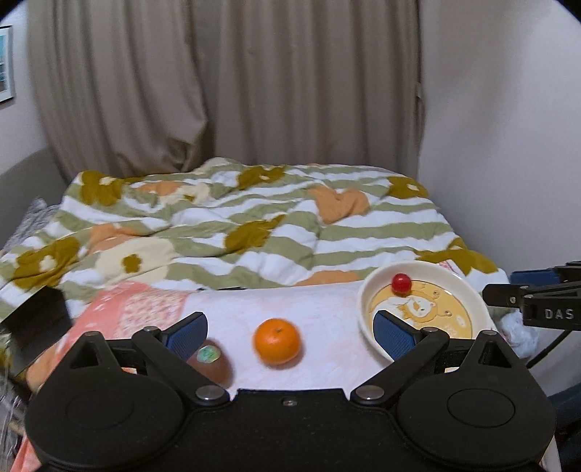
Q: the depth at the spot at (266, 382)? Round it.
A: About 12 inches.
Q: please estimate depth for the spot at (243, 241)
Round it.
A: About 32 inches.
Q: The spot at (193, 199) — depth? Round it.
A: About 41 inches.
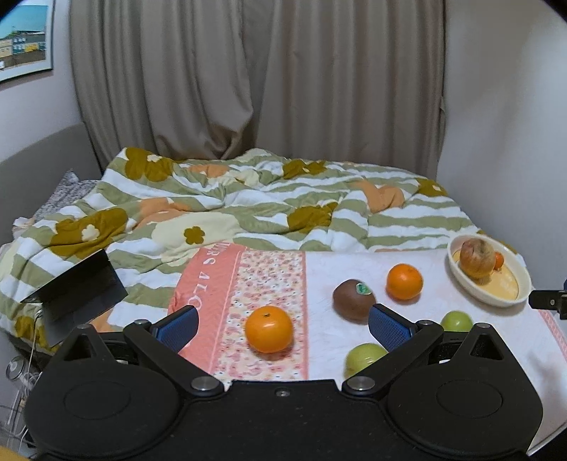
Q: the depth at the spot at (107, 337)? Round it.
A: About 3 inches.
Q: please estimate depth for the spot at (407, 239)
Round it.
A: About 32 inches.
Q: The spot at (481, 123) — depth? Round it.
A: About 35 inches.
